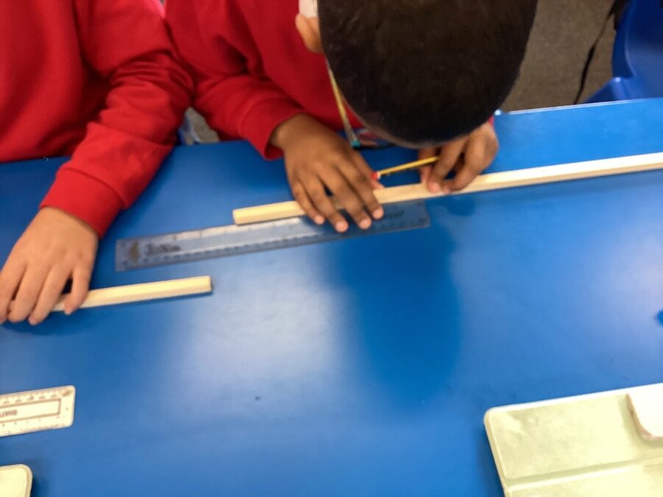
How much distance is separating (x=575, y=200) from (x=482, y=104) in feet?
0.96

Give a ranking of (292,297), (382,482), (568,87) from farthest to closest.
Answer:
(568,87) > (292,297) > (382,482)

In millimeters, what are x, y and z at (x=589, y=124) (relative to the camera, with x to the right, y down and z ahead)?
(310, -149, 644)

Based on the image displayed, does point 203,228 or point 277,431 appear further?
point 203,228

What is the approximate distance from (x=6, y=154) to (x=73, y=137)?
0.08 m

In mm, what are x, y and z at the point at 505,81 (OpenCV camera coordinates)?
(115, -110, 353)

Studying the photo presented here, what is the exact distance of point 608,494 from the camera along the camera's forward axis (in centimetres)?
42

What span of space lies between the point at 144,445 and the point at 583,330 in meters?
0.41

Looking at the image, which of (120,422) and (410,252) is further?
(410,252)

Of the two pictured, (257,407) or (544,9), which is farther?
(544,9)

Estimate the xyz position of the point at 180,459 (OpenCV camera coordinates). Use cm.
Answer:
(-13, 18, 45)

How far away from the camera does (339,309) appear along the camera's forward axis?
1.70 ft

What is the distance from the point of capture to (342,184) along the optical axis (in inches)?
22.8

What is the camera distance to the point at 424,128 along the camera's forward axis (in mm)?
360

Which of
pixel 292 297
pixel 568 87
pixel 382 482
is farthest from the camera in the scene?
pixel 568 87

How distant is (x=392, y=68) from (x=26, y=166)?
19.2 inches

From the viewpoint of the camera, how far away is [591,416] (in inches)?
17.5

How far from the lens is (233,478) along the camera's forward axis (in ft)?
1.44

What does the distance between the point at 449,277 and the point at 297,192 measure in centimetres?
18

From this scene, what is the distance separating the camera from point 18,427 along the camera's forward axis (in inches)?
18.1

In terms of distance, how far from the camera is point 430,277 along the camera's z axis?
535mm

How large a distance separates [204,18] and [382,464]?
508mm

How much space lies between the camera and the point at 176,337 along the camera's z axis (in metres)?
0.51
